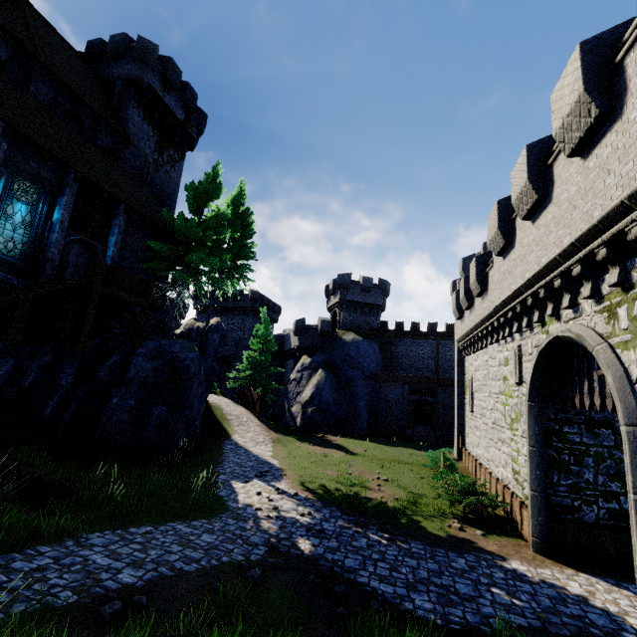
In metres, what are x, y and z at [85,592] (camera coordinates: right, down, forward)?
(-3.92, 4.61, 5.36)

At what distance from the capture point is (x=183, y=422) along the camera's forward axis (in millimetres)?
17562

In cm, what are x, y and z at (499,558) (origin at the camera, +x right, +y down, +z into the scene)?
(532, 708, 938)

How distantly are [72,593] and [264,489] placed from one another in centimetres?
882

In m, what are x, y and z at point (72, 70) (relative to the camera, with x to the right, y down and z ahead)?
(-15.32, -15.45, 19.81)

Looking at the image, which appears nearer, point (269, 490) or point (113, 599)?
point (113, 599)

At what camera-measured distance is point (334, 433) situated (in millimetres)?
28578

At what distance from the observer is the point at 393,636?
19.6ft

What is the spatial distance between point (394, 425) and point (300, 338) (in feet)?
46.7

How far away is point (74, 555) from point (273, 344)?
1082 inches

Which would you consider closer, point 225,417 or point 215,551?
point 215,551

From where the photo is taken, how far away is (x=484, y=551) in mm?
9719

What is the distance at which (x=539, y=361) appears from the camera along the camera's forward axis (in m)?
10.1

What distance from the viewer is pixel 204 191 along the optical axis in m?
21.4

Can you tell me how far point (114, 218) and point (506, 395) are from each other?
22.4 metres

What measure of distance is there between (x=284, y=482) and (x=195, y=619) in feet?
31.3

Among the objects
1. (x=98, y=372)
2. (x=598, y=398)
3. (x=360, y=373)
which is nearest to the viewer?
(x=598, y=398)

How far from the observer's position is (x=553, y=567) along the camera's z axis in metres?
9.14

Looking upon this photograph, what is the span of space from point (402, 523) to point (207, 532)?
664cm

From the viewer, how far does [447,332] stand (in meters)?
39.0

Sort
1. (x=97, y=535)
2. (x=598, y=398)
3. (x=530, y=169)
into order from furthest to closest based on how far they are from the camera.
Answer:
(x=530, y=169) > (x=598, y=398) > (x=97, y=535)

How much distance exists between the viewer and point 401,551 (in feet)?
30.5

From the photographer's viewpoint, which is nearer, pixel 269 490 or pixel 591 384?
pixel 591 384
